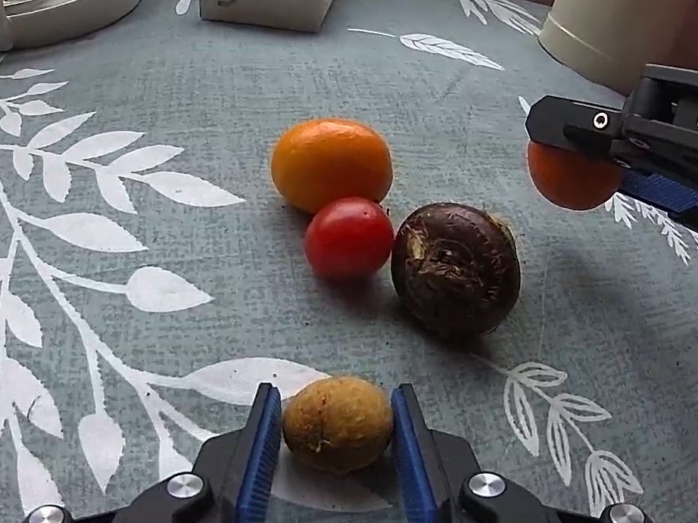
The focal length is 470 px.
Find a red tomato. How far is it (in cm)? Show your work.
Pixel: (348, 238)
Endpoints: (303, 239), (394, 239)
Apparent size = 394 - 303 = 91 px
Real size: about 2.9 cm
Distance = focal length * real size / apparent size = 470 * 2.9 / 91 = 15.0 cm
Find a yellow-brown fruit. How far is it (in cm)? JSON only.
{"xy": [337, 425], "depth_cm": 10.7}
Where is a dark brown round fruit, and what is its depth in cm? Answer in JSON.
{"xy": [454, 271], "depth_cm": 13.0}
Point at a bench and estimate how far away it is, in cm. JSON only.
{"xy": [109, 104], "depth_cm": 20.6}
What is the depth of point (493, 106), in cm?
24.9
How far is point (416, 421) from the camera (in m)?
0.10
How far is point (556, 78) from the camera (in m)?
0.30
